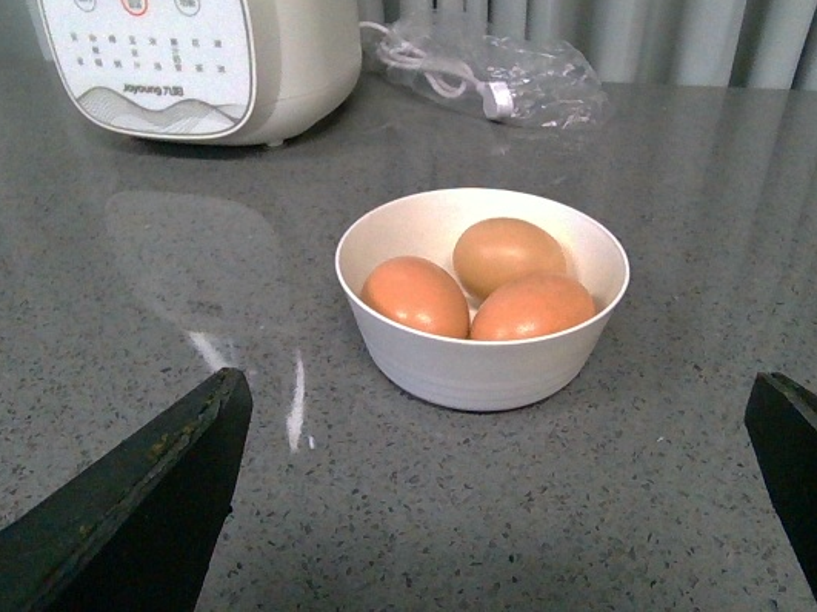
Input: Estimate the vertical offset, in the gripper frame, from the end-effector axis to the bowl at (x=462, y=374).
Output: Down by 0.076 m.
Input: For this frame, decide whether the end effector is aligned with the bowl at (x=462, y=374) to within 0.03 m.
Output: No.
